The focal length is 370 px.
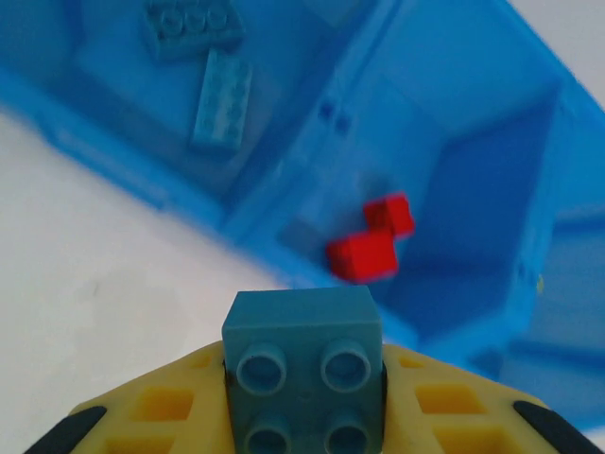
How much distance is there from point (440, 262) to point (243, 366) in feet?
0.749

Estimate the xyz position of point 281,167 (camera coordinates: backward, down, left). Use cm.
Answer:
(-16.7, -2.6, 1.0)

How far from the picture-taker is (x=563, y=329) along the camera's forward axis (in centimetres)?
32.4

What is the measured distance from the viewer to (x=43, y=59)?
0.204 meters

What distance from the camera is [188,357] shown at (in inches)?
3.28

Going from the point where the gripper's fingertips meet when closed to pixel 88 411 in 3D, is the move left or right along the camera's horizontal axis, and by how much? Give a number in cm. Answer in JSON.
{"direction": "left", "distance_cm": 3.8}

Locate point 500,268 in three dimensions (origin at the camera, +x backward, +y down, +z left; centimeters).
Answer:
(-22.4, 2.5, -12.0)

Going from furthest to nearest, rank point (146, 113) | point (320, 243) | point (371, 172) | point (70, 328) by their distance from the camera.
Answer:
point (371, 172), point (320, 243), point (146, 113), point (70, 328)

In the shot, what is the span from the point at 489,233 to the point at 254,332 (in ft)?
0.727

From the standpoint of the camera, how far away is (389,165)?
327mm

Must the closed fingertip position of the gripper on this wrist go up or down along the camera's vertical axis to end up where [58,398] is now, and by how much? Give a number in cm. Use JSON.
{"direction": "down", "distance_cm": 6.0}

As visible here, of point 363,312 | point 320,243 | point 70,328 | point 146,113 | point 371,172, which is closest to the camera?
point 363,312

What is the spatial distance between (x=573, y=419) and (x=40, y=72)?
0.433 m

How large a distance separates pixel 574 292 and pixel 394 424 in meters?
0.357

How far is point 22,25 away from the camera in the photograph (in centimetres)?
17.4

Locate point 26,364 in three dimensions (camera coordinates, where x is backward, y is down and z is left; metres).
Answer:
(-0.199, 0.075, 0.149)

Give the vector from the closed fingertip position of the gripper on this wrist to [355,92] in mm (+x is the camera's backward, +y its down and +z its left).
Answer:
(-91, -102, -25)

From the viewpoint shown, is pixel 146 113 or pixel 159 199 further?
pixel 146 113

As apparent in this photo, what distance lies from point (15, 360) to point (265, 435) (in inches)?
7.56

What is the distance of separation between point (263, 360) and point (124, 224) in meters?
0.191

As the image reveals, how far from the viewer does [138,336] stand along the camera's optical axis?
225 mm

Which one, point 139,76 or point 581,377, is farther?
point 581,377

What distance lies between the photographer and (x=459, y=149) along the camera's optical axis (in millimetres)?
332

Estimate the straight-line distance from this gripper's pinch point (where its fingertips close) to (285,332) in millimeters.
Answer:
27

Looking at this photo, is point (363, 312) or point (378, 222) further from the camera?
point (378, 222)

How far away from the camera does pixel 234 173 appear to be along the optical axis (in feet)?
0.862

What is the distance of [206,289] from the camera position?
0.808 ft
